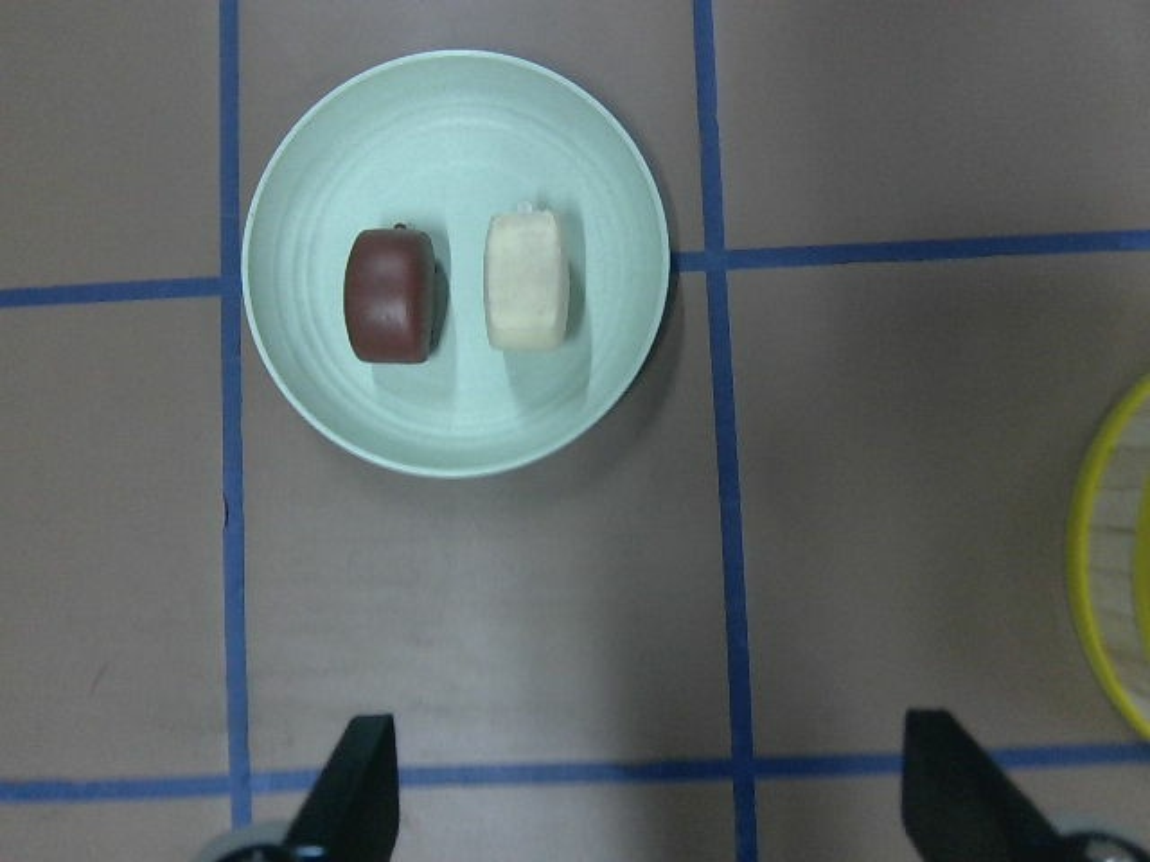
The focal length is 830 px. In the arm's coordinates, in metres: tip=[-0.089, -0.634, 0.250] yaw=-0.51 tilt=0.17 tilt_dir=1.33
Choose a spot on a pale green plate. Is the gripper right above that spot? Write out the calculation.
Pale green plate: at (433, 142)
Spot straight below the gripper: (629, 580)
Gap right in the picture ≈ -0.095 m
Gap up in the picture ≈ 0.216 m
Picture right, in the arm's axes = (cos(yaw), sin(yaw)) = (cos(-0.51), sin(-0.51)) = (0.873, -0.488)
Picture up, in the arm's axes = (-sin(yaw), cos(yaw)) = (0.488, 0.873)
Move = gap right · picture right + gap up · picture up = -0.095 · (0.873, -0.488) + 0.216 · (0.488, 0.873) = (0.022, 0.235) m
Target = tip + move = (-0.089, -0.634) + (0.022, 0.235) = (-0.067, -0.399) m
Distance to move = √(0.022² + 0.235²) = 0.236 m
Lined up (within 0.02 m)? 0.236 ≥ 0.02, so no
